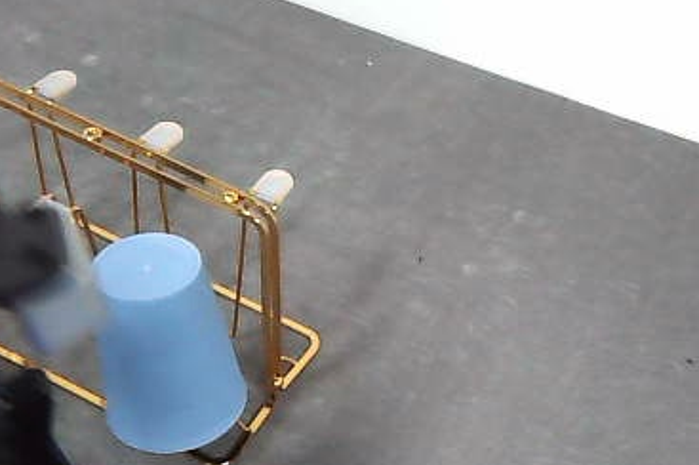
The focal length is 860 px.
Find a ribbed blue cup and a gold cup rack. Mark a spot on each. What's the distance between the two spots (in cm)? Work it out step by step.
Ribbed blue cup: at (168, 347), depth ≈ 44.9 cm
Gold cup rack: at (92, 136), depth ≈ 46.6 cm
Offset in the image plane ≈ 12.3 cm
Depth offset = 46.6 - 44.9 = 1.7 cm
Straight-line distance = sqrt(offset in the image plane^2 + depth offset^2) = sqrt(12.3^2 + 1.7^2) = 12.4 cm
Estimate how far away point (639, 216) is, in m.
0.746
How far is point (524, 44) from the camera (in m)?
0.827
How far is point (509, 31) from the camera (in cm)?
82.4
